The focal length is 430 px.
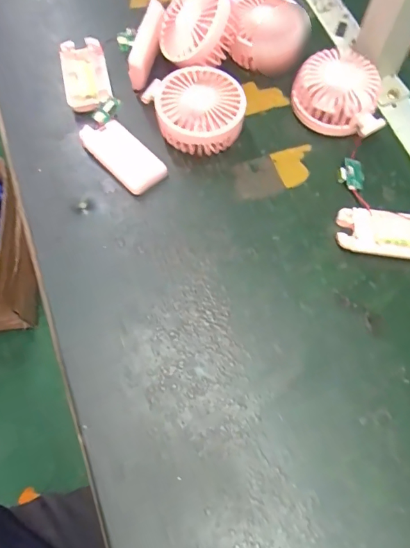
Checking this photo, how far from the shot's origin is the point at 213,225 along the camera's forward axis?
1.387 ft

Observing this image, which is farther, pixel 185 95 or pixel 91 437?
pixel 185 95

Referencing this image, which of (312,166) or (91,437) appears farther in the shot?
(312,166)

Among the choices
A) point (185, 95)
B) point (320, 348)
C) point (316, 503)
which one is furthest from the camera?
point (185, 95)

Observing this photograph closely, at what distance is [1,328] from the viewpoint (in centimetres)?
105.0

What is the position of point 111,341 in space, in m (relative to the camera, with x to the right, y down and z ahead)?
(-0.081, 0.058, 0.373)

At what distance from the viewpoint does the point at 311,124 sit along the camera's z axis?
18.12 inches

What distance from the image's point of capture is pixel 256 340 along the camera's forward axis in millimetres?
383

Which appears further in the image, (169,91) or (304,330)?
(169,91)

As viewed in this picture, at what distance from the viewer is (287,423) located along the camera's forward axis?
1.163 ft

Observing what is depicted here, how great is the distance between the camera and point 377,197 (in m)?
0.436

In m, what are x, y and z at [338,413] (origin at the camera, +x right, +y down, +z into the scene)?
(0.110, 0.115, 0.357)

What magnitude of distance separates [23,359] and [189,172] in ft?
2.606

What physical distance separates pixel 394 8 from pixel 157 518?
19.89 inches

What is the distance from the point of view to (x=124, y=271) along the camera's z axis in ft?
1.308

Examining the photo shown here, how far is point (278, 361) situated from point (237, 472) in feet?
0.312

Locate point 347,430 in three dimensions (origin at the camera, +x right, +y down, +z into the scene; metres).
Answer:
(0.116, 0.127, 0.353)

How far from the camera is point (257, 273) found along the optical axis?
0.402m

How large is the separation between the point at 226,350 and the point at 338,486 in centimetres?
13.7

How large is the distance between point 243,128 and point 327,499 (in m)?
0.354

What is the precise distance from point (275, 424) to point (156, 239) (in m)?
0.196

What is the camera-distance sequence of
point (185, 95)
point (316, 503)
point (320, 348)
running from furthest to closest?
point (185, 95)
point (320, 348)
point (316, 503)

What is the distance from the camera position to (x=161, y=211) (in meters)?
0.426
